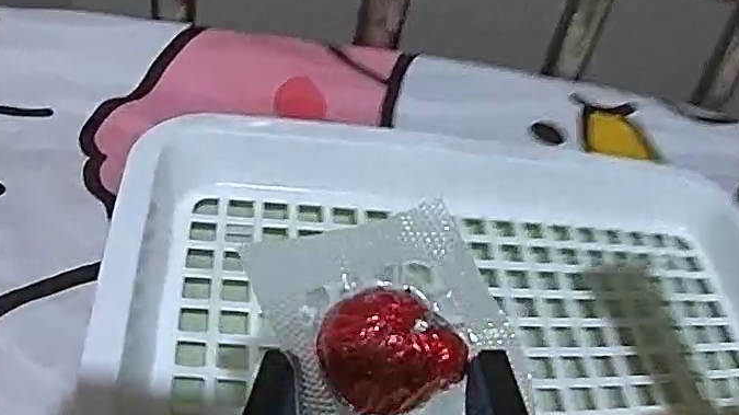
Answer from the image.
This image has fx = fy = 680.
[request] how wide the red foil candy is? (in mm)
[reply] 24
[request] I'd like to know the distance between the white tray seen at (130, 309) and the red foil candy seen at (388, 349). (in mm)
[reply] 135
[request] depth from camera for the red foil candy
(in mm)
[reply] 120
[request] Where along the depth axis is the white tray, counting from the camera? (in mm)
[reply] 222
